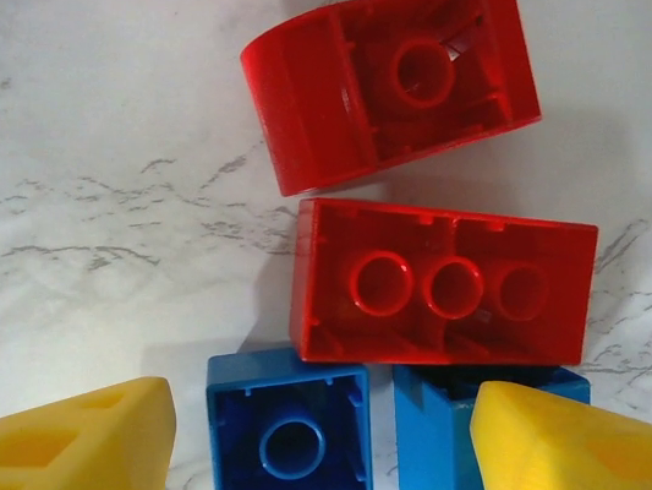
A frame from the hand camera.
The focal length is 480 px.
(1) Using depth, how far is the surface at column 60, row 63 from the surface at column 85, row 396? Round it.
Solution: I get 7 cm.
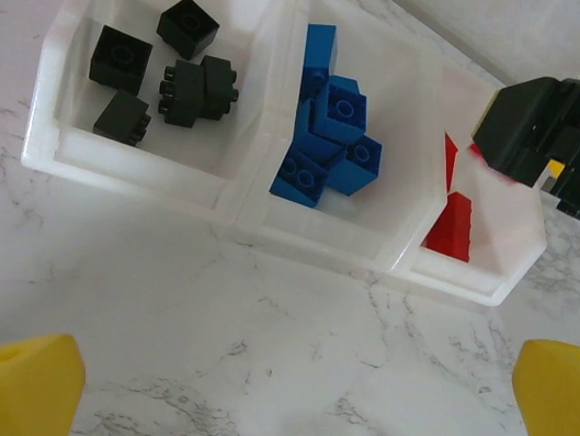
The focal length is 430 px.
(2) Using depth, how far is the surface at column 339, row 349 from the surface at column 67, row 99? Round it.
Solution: I get 24 cm.
